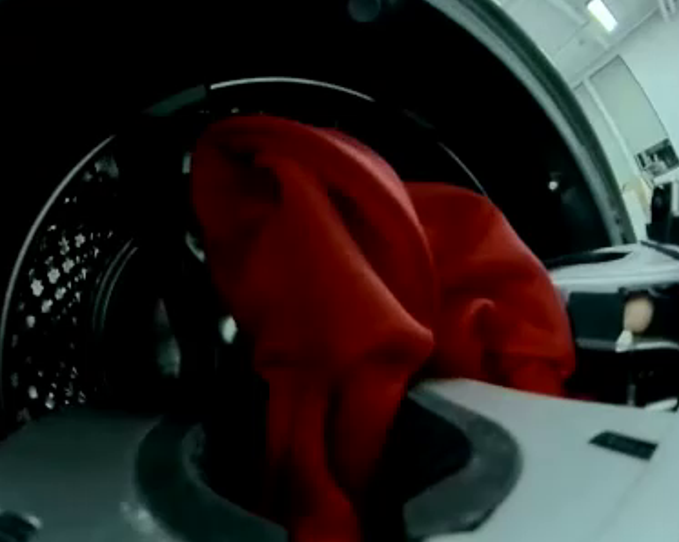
Of the surface at 461,0 and the surface at 474,179, the more distant from the viewpoint is the surface at 474,179.
The depth of the surface at 168,330 minus the depth of the surface at 434,4 comes out to 272 millimetres.
In camera coordinates, the surface at 166,321 has a depth of 371 millimetres.
Seen from the camera, the surface at 548,179 lies at a depth of 172 millimetres.
The camera is separated from the surface at 350,8 by 92 millimetres.
The 3D distance between the surface at 461,0 and the surface at 350,8 comes to 104 millimetres.
